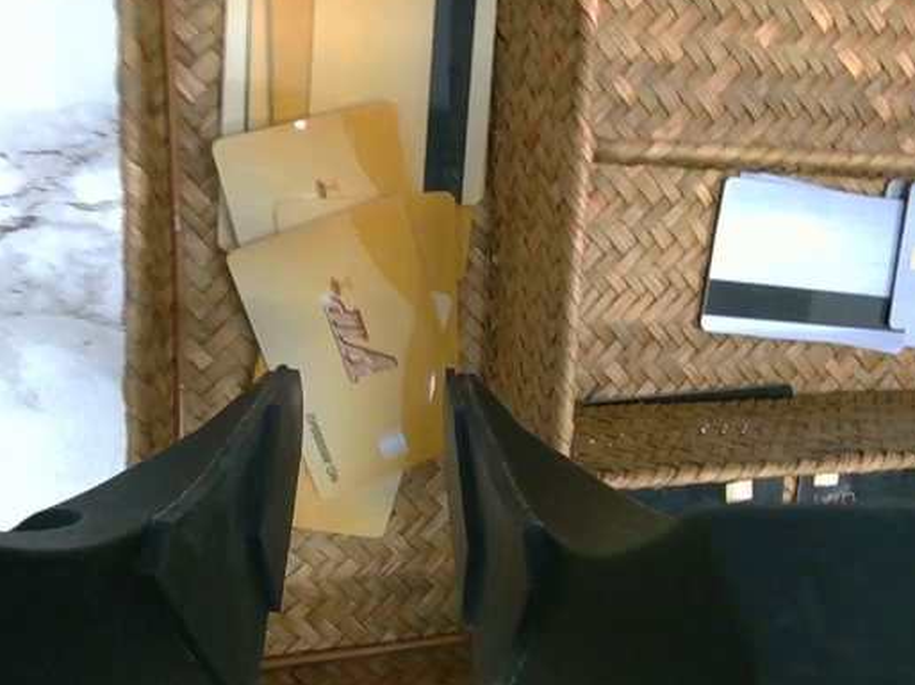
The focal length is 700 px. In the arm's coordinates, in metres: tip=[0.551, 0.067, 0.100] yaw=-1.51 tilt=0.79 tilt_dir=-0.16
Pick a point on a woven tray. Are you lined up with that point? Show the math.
Woven tray: pixel (541, 131)
Where the gripper would land, going straight down: (335, 340)
Error right in the picture ~ 0.048 m
Error up in the picture ~ 0.058 m
Picture right, in the arm's axes = (cos(yaw), sin(yaw)) = (cos(-1.51), sin(-1.51)) = (0.061, -0.998)
Picture up, in the arm's axes = (-sin(yaw), cos(yaw)) = (0.998, 0.061)
Move = error right * picture right + error up * picture up = 0.048 * (0.061, -0.998) + 0.058 * (0.998, 0.061) = (0.061, -0.044) m
Target = tip + move = (0.551, 0.067) + (0.061, -0.044) = (0.612, 0.023) m
Distance to move = sqrt(0.061**2 + (-0.044)**2) = 0.075 m
Lined up (within 0.02 m)? 0.075 >= 0.02, so no
